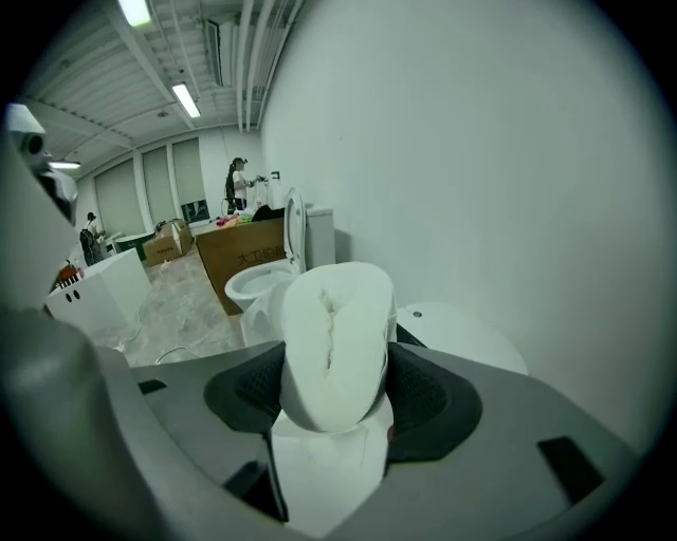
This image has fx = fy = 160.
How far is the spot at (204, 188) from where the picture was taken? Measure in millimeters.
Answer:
Roughly 3097 millimeters.
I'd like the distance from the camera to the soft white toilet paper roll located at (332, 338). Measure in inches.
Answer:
Roughly 3.1 inches.
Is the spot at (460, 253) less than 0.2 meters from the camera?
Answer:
No.
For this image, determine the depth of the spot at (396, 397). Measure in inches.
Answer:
Roughly 2.7 inches.
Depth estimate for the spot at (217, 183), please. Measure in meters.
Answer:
Roughly 3.177 meters.
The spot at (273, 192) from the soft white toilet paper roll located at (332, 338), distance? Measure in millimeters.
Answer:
Roughly 2119 millimeters.
